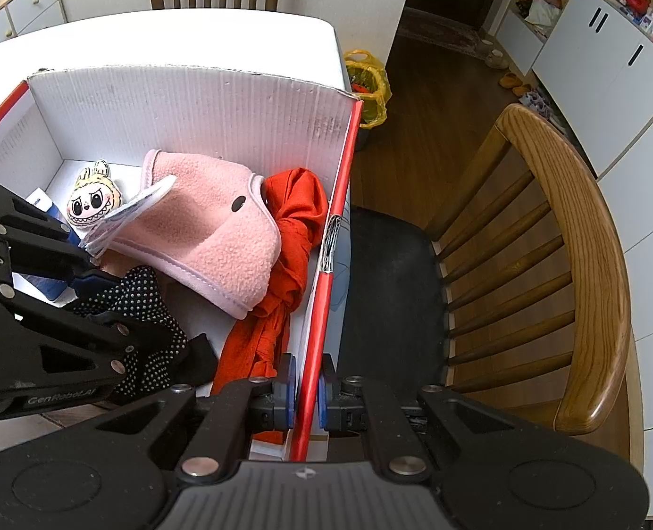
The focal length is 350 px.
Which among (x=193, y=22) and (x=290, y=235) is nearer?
(x=290, y=235)

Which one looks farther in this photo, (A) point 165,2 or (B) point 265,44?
(A) point 165,2

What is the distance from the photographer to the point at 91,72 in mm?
193

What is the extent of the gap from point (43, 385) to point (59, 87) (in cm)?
25.6

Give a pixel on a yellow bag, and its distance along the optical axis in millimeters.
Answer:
(366, 86), 1278 millimeters

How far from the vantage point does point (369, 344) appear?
59.0 centimetres

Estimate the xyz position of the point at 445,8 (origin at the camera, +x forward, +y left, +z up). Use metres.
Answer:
(2.185, -0.990, 2.078)

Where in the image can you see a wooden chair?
(567, 265)

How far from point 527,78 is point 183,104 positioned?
2564 millimetres

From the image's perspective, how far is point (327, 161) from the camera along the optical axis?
0.819 feet

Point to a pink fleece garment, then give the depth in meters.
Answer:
(214, 243), 0.178 meters

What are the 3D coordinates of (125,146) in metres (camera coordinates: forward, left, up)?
(0.261, 0.174, 0.106)

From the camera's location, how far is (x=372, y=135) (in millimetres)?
1409

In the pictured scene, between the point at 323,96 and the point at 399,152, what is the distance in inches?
50.12

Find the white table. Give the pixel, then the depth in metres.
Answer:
(167, 39), 0.397 metres

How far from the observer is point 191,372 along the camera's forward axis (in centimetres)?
19.7

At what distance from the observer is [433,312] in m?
0.643

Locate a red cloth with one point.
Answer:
(289, 243)

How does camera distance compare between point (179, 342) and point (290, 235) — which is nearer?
point (179, 342)

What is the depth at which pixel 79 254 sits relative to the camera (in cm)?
14.6

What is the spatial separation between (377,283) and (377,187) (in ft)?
2.326

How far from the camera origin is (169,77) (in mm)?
201
